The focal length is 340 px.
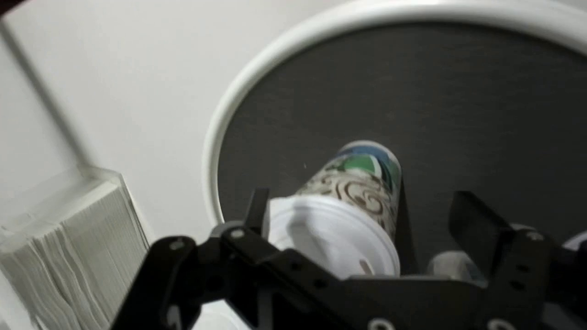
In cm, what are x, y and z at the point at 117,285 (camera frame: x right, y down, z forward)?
(-28.6, 19.2, 54.1)

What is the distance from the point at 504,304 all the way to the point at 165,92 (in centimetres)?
37.4

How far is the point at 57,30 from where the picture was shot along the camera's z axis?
0.40 metres

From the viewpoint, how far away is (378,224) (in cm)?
17.7

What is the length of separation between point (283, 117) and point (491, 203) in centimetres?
18.8

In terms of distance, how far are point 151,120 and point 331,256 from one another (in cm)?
32.5

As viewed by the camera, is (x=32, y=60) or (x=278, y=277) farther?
(x=32, y=60)

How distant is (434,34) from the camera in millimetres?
225

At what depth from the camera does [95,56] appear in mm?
398

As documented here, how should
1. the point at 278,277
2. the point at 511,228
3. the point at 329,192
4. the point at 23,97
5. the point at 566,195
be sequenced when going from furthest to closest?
the point at 23,97 > the point at 566,195 > the point at 329,192 > the point at 511,228 > the point at 278,277

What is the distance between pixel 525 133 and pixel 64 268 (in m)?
0.55

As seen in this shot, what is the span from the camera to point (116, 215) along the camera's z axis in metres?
0.52

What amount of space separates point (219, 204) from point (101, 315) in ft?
0.99

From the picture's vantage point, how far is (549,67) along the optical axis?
8.12 inches

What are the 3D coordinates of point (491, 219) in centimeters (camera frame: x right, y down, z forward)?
(7.5, 2.0, 12.9)

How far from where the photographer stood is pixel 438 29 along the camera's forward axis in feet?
0.73

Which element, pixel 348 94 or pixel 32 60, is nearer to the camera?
pixel 348 94

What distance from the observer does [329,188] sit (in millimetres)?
190

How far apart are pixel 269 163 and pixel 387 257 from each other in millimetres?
194

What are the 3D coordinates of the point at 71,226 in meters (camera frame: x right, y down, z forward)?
(-0.306, 0.082, 0.460)

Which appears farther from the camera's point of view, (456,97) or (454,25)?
(456,97)

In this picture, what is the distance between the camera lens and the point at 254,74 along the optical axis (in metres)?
0.30

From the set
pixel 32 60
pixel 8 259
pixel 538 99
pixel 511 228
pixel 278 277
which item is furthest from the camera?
pixel 32 60
